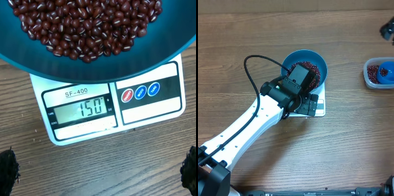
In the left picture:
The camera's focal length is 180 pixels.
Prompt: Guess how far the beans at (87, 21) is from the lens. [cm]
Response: 14

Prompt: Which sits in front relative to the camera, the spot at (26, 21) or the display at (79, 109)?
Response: spot at (26, 21)

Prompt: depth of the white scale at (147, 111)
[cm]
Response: 19

